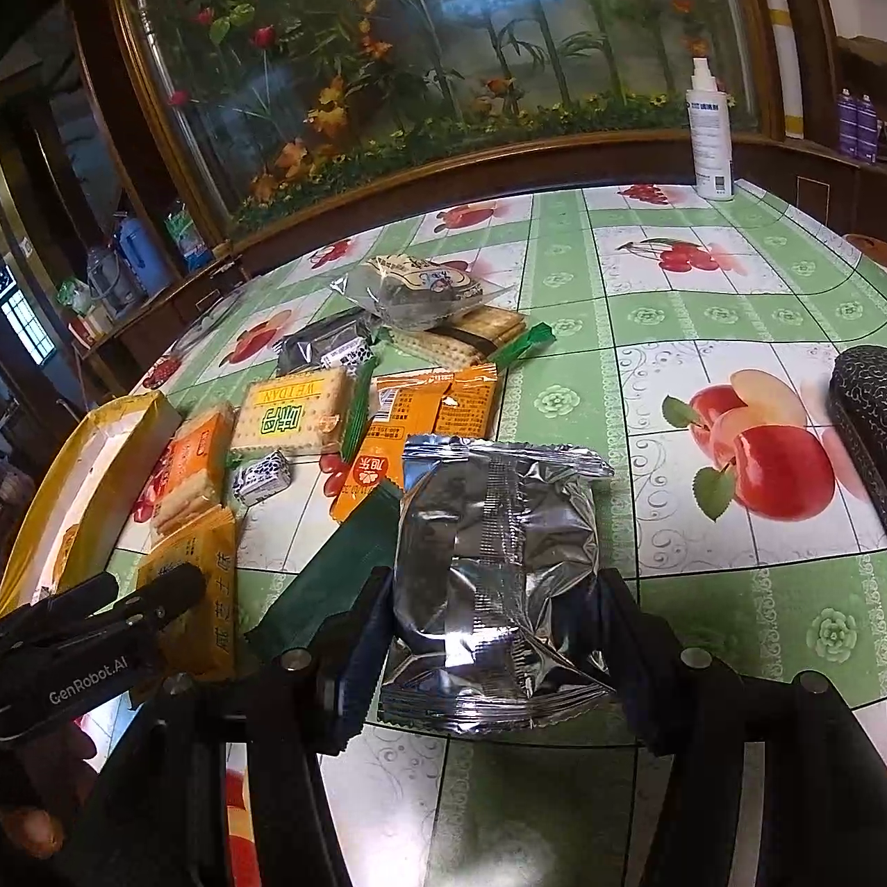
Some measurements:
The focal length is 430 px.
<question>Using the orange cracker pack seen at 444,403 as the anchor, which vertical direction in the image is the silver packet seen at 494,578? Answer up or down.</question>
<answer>down</answer>
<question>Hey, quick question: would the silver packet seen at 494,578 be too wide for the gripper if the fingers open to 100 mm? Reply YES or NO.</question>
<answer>NO</answer>
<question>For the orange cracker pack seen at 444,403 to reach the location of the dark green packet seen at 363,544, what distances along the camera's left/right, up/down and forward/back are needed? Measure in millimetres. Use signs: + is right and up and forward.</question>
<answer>(-29, -61, -37)</answer>
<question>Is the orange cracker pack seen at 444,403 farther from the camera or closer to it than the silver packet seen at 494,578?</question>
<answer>farther</answer>
